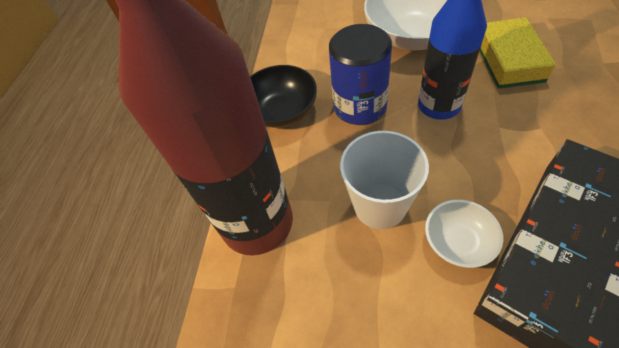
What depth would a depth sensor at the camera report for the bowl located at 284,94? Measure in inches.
Looks like 22.3 inches.
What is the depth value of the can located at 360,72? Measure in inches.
Estimated at 17.4 inches.
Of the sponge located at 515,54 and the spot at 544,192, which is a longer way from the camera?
It would be the sponge located at 515,54.
